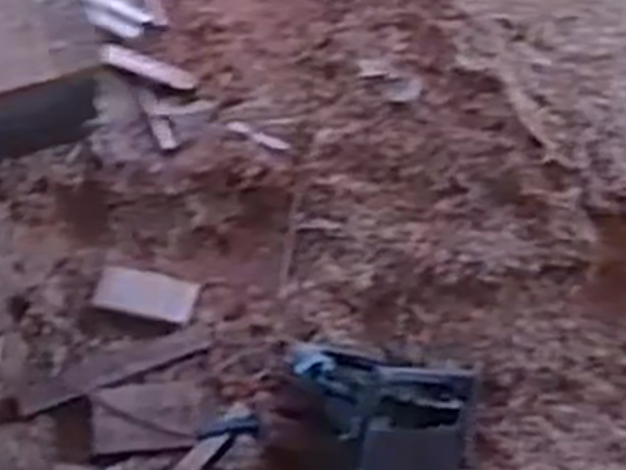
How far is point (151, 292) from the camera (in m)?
1.54
